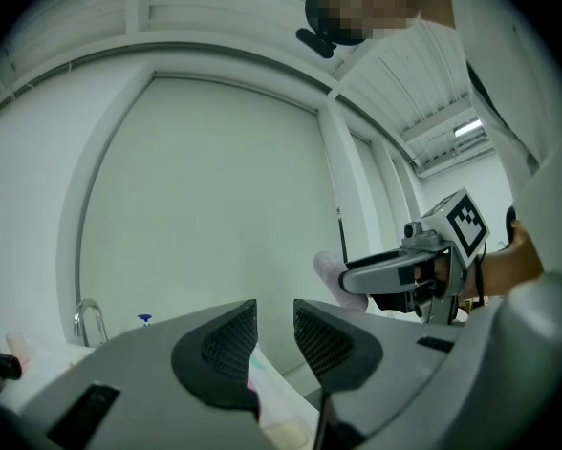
Looking at this photo, is the point at (322,120) or the soap at (329,269) farther from where the picture was taken?
the point at (322,120)
So how far away from us is the point at (308,104) in this picture?
roughly 50.9 inches
Determine the distance from the soap at (329,269) to the point at (322,120).
roughly 66.2 inches
how far away is the point at (199,194) from the camera in this shot
roughly 25.4 inches
